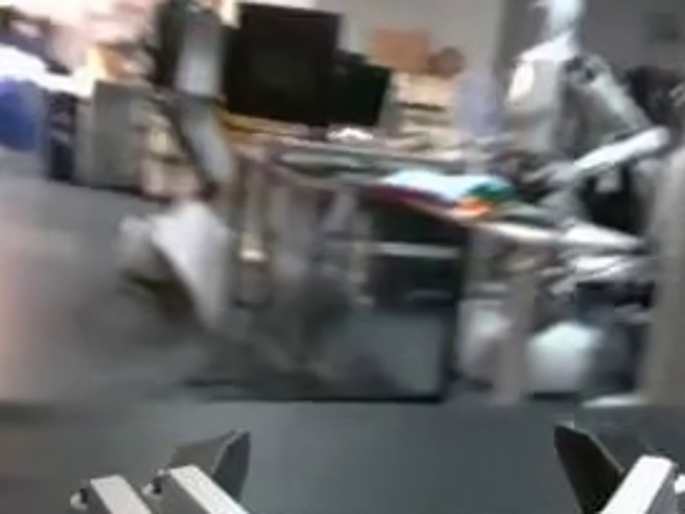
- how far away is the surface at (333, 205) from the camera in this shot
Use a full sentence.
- Relative to the camera, the surface at (333, 205) sits at a depth of 246.7 centimeters.
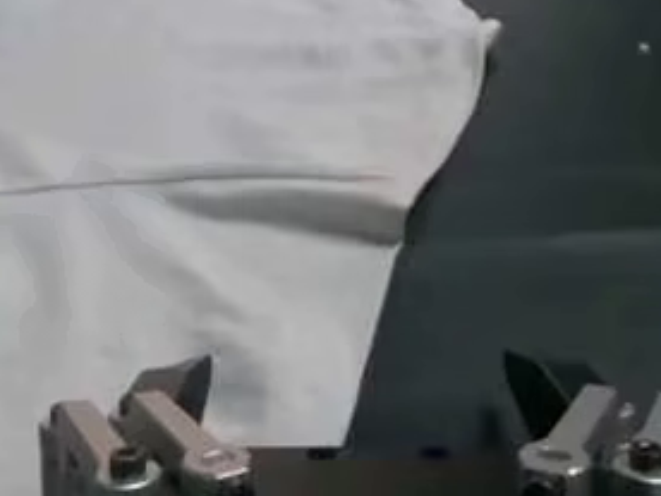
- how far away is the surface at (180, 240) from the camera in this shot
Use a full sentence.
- Relative to the camera, the surface at (180, 240) sits at a depth of 28.6 centimeters.
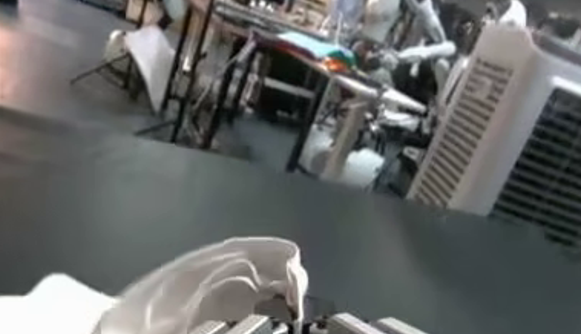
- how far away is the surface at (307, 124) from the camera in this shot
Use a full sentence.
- Relative to the camera, the surface at (307, 124) sits at a depth of 265.1 centimeters.
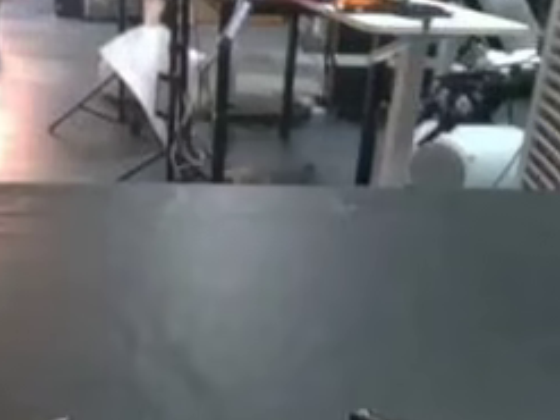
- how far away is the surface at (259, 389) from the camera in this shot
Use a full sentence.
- Relative to the camera, the surface at (259, 389) sits at a depth of 39.1 centimeters.
